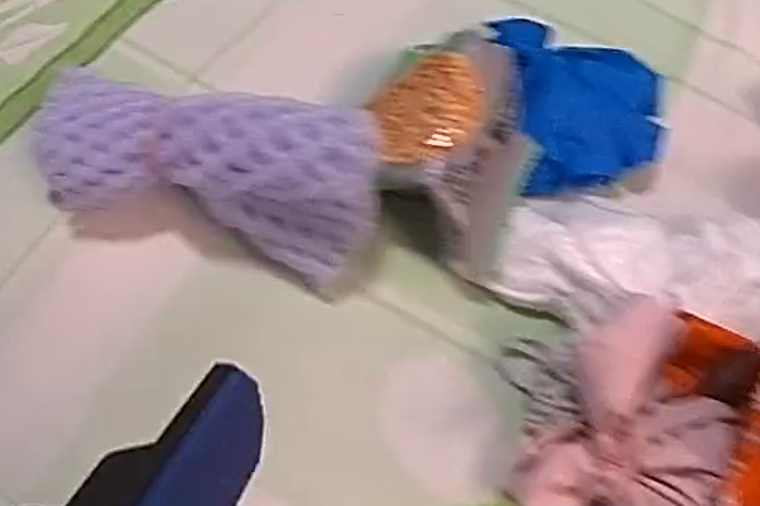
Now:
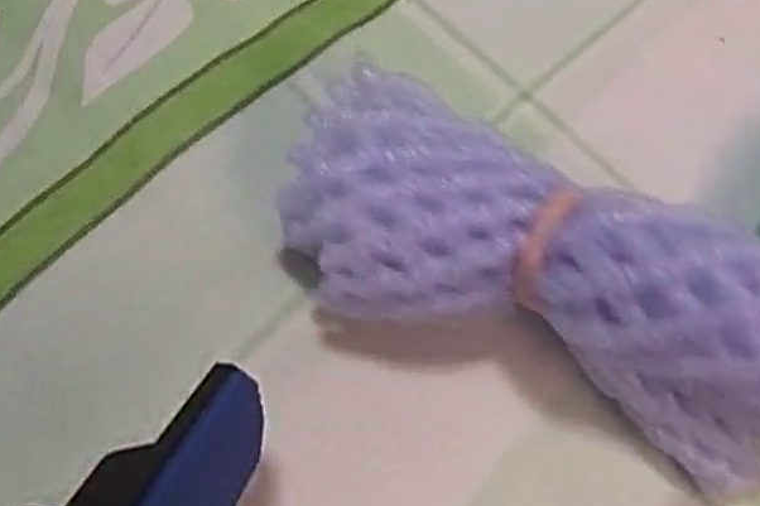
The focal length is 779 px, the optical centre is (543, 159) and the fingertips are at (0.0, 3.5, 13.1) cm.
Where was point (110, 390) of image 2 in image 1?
out of view
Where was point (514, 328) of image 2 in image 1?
[183, 209]
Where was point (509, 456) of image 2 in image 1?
[180, 287]
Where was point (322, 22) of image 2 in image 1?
[68, 64]
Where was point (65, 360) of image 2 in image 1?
out of view
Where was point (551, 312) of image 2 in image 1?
[180, 177]
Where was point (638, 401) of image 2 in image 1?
[247, 226]
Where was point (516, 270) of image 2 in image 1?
[149, 152]
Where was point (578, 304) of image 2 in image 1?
[196, 168]
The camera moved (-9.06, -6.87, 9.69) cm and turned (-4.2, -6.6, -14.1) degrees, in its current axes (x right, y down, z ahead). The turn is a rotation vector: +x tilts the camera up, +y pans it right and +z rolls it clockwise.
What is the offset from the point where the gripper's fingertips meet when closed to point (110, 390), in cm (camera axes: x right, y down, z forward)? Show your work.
Match in image 1: out of view, so can't triangulate
Estimated depth: about 13.9 cm
Right of the camera: about -9.0 cm
Down from the camera: about 4.8 cm
From the fingertips = (right, down, depth) - fingertips = (-9.0, 4.8, 13.9) - (0.0, 3.5, 13.1) = (-9.0, 1.3, 0.8) cm
Between the fingers? no
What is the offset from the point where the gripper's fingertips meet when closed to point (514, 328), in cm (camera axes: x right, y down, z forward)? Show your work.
Match in image 1: (183, 209)
Lens distortion: large, but it has little effect on this depth
Corrected for the turn = (183, 209) rotated by (4.2, 6.6, 14.1) degrees = (291, 77)
Disparity in y = 77 - 328 = -251 px
Pixels from centre = 77 - 159 = -82 px
Depth = (focal length * move down - pixels from centre * move ahead) / disparity = (779 * (-6.87) - (-82) * 9.69) / (-251) = (-5351.73 - (-794.58)) / (-251) = -4557.15 / (-251) = 18.2 cm
Right of the camera = (x - centre x) * depth / focal length = (514 - 543) * 18.2 / 779 = -0.7 cm
Down from the camera = (y - centre y) * depth / focal length = (328 - 159) * 18.2 / 779 = 3.9 cm
From the fingertips = (right, down, depth) - fingertips = (-0.7, 3.9, 18.2) - (0.0, 3.5, 13.1) = (-0.7, 0.4, 5.1) cm
Between the fingers? no
